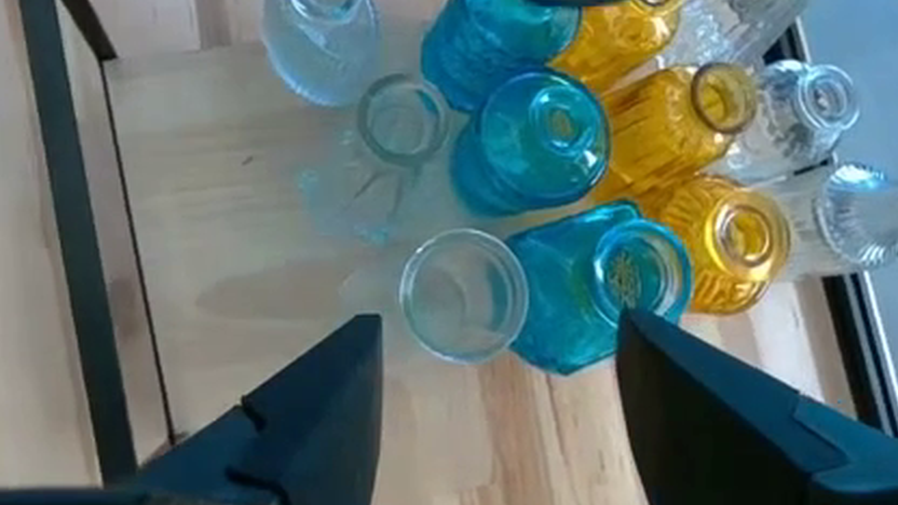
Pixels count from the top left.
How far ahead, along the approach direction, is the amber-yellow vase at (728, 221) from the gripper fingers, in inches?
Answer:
Around 8.5 inches to go.
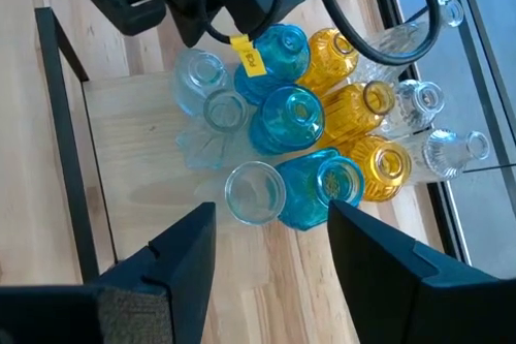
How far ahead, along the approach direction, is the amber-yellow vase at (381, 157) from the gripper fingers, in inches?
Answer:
Around 8.5 inches to go.
